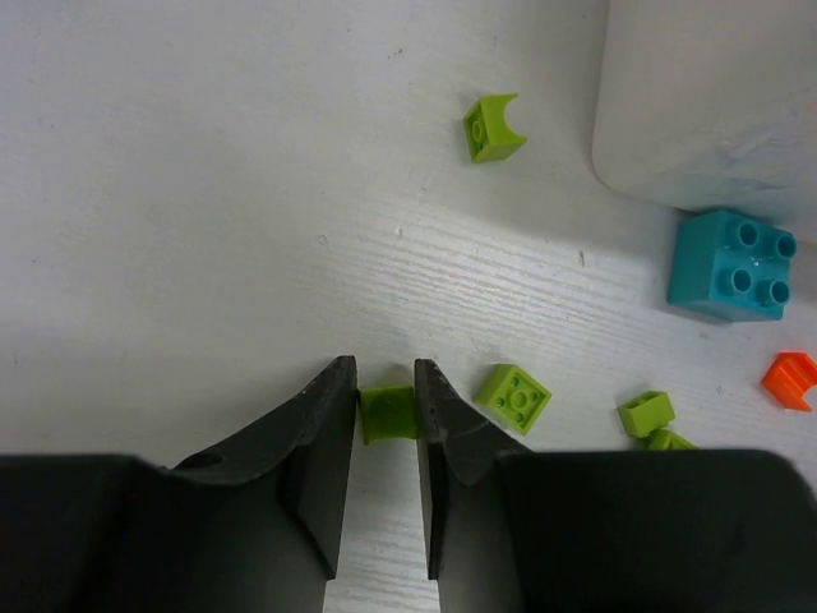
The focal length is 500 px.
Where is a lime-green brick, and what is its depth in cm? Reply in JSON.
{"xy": [508, 392], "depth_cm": 15.4}
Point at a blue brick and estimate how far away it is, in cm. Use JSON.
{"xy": [730, 264], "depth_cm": 16.6}
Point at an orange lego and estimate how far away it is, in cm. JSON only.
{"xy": [789, 377], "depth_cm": 18.8}
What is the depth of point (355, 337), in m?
0.15
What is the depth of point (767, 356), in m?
0.19
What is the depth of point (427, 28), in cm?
16.6
